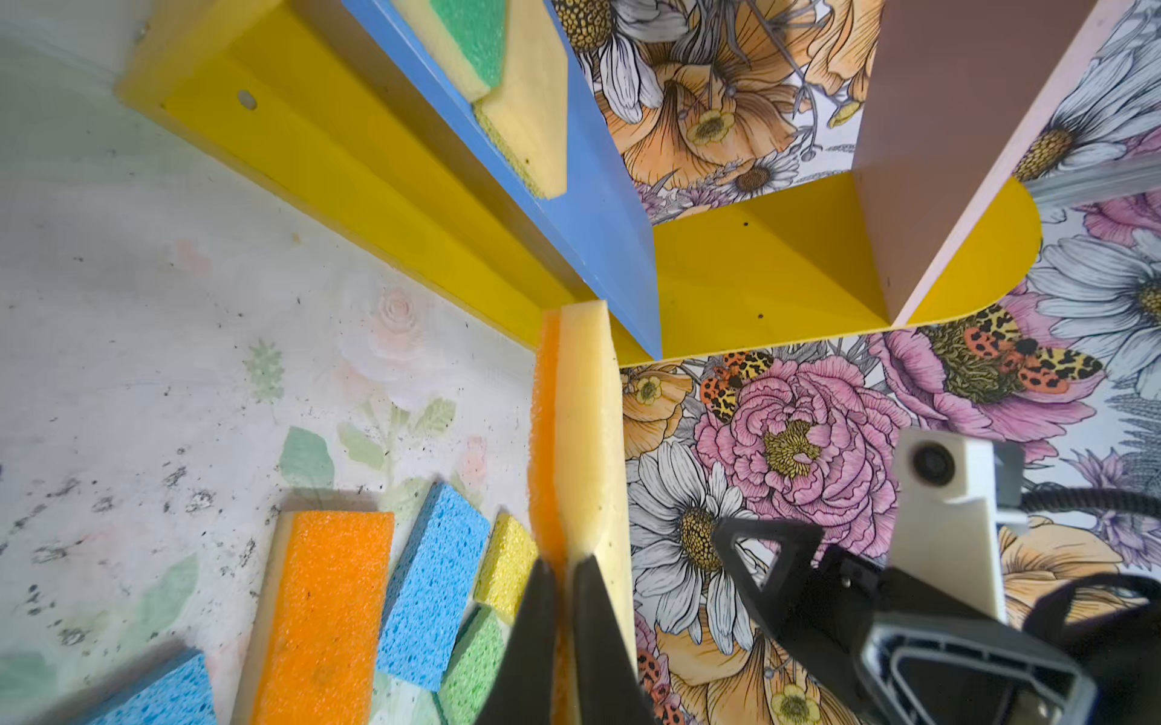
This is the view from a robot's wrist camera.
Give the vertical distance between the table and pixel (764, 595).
About 24.4 cm.
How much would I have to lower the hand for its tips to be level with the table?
About 21.1 cm.
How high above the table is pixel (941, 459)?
About 33.4 cm.
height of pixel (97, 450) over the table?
About 0.0 cm.
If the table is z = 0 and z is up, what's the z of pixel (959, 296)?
About 45.5 cm.
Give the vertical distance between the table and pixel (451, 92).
About 14.4 cm.
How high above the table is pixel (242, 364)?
About 0.0 cm.
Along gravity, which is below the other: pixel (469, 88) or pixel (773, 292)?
Pixel (469, 88).
